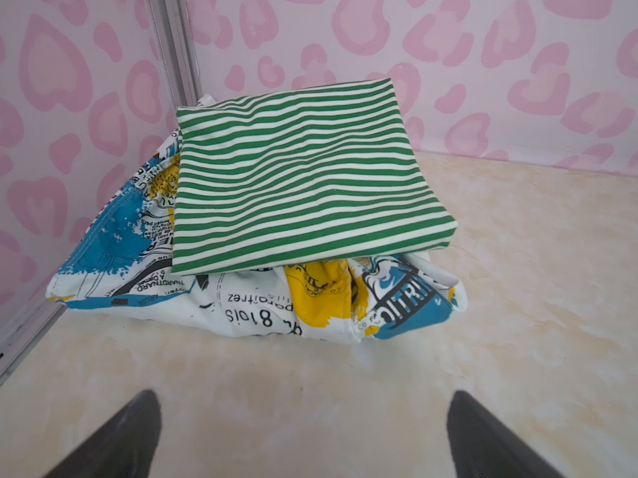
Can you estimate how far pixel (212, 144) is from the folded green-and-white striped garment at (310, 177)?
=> 98 millimeters
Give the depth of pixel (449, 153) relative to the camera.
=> 450 millimeters
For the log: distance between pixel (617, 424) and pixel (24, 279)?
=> 461 millimeters
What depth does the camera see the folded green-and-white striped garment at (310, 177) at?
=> 239 millimeters
